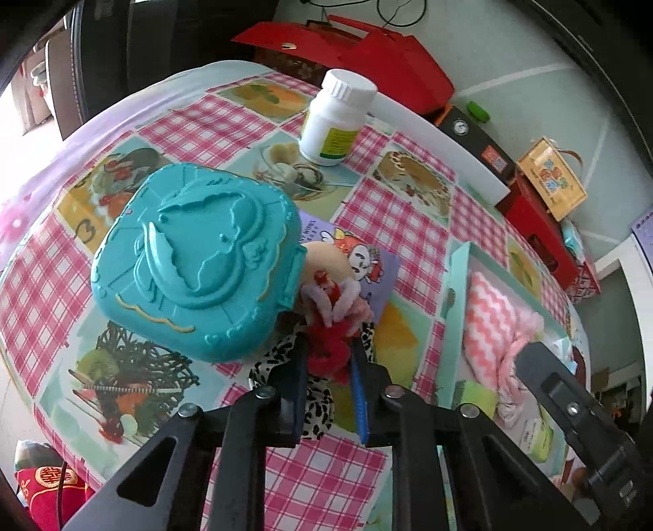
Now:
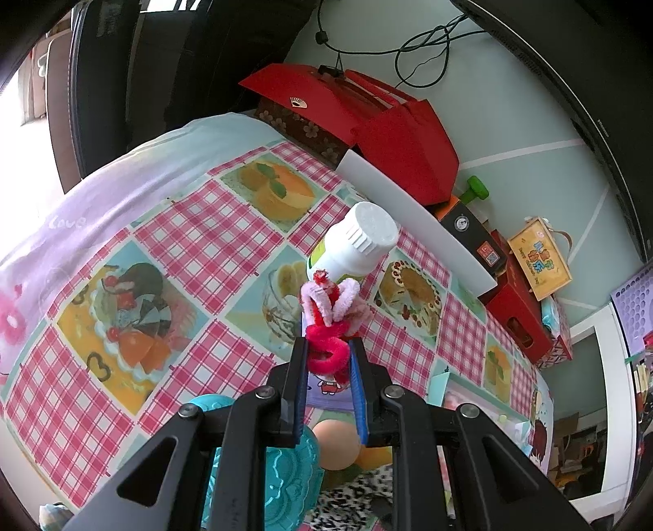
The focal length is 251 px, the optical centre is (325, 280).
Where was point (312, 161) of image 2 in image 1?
[303, 83]
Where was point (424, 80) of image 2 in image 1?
[407, 19]
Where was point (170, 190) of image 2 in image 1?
[171, 105]
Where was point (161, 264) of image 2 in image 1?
[159, 147]
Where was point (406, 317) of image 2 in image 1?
[411, 195]
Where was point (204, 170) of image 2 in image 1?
[202, 90]
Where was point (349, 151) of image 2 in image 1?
hidden
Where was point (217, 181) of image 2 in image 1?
[214, 95]
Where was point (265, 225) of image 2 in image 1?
[258, 118]
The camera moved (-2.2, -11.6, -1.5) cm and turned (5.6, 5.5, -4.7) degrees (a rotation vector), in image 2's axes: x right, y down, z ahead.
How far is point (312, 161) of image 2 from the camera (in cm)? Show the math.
Same point in image 1: (303, 83)
Lens distortion: too large to triangulate
Depth ≈ 37.5 cm
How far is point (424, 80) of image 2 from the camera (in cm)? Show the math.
Same point in image 1: (407, 19)
Lens distortion: too large to triangulate
Depth ≈ 45.7 cm
